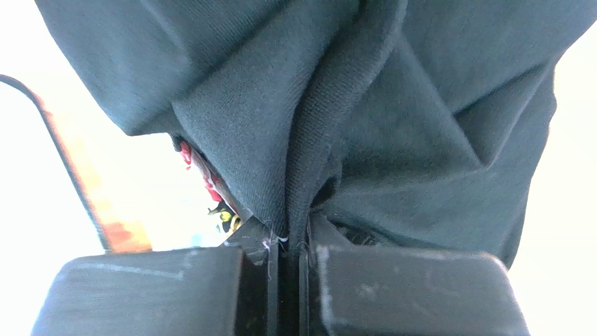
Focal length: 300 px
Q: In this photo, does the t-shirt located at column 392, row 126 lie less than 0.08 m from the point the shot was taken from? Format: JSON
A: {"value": false}
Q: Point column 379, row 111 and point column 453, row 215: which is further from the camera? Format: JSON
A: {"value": "point column 453, row 215"}
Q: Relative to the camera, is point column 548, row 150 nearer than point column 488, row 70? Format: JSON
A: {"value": false}
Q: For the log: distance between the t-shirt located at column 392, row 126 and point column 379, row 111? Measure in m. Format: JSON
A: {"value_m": 0.007}
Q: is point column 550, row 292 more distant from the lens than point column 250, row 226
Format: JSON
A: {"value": true}
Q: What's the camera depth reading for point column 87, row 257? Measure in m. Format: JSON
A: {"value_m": 0.035}
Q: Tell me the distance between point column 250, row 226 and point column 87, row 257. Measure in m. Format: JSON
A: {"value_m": 0.063}
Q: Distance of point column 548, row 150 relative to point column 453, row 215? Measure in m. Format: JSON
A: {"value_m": 0.101}
